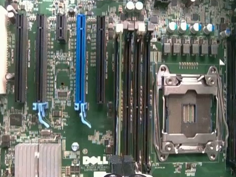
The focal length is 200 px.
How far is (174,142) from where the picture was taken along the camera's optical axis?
0.708 ft

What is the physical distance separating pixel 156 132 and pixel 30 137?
13.4cm

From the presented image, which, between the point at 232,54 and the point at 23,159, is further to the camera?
the point at 232,54

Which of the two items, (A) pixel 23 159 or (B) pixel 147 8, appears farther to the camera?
(B) pixel 147 8

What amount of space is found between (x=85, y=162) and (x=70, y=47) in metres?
0.123

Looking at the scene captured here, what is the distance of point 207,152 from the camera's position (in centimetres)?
22.3

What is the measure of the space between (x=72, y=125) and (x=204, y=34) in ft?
0.579

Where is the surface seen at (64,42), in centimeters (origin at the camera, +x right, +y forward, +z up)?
(-5.7, 21.2, 4.9)

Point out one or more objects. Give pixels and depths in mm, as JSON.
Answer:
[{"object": "socket", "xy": [189, 113], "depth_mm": 221}, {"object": "silver heat sink", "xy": [37, 164], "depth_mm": 201}]

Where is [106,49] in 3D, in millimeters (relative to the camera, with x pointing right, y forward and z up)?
(-12, 216, 42)

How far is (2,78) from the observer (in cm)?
19.8

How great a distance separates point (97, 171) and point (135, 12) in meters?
0.177

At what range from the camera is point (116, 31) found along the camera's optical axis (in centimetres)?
19.7

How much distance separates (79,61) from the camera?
204 mm

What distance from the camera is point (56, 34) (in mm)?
206

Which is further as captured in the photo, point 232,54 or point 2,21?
point 232,54

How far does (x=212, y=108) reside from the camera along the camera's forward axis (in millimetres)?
224

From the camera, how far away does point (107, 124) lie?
21.5 centimetres
